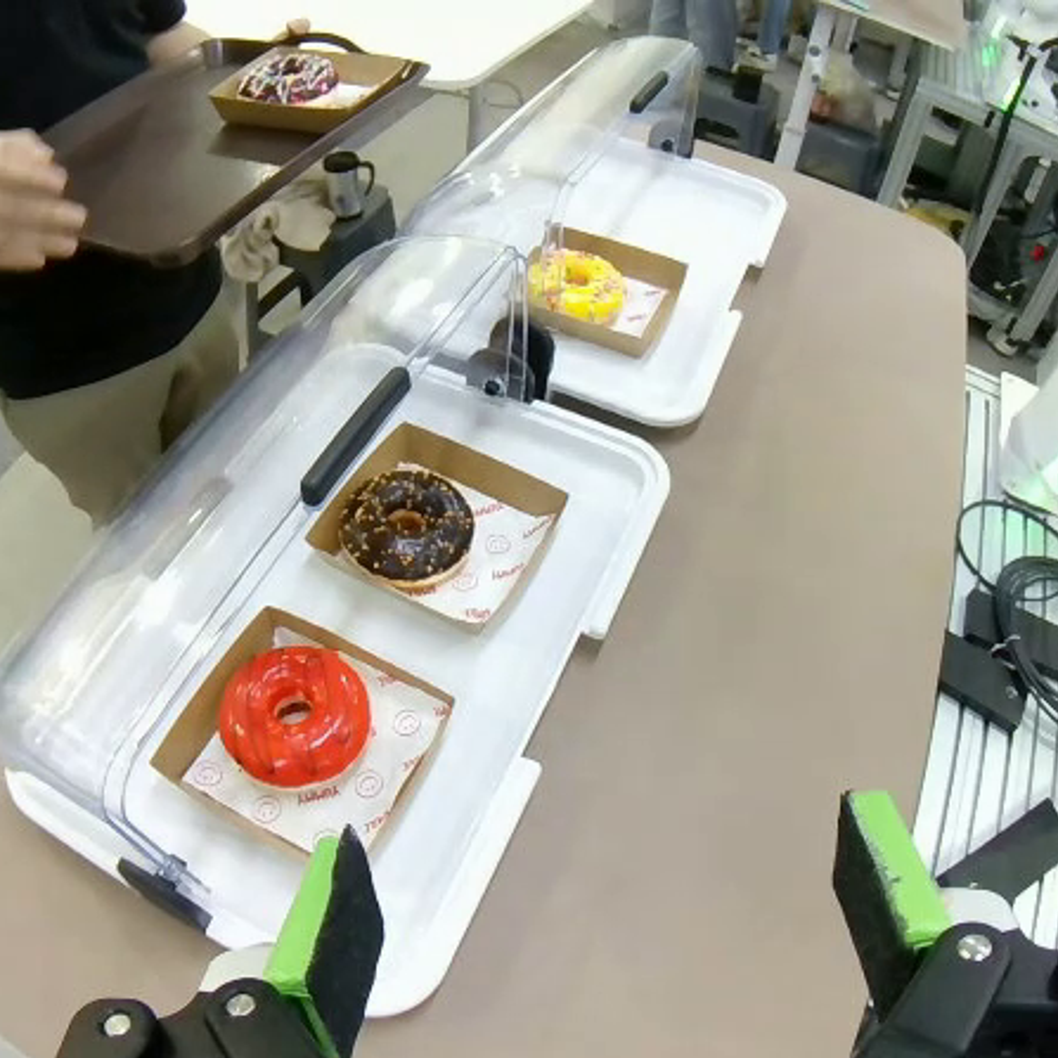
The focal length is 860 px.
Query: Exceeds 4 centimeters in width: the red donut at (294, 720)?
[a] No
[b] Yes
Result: b
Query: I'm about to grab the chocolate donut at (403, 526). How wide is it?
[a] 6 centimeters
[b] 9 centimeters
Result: b
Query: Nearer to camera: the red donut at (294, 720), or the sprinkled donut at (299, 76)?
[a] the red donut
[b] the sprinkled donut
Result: a
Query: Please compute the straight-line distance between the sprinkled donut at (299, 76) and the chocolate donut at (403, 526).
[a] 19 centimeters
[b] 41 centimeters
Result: b
